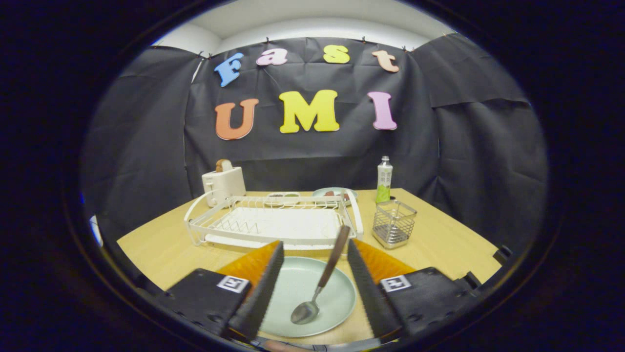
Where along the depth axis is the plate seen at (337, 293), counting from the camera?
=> 17.8 centimetres
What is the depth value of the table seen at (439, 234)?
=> 30.6 centimetres
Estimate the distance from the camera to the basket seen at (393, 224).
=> 29.8 centimetres
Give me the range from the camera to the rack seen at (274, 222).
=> 43.8 centimetres
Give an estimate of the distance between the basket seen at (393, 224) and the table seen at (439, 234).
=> 18.5 centimetres
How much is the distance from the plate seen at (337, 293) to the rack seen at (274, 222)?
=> 30.9 centimetres
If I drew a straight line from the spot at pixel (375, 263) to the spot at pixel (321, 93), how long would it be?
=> 98.2 centimetres
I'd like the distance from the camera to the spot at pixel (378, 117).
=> 82.7 centimetres
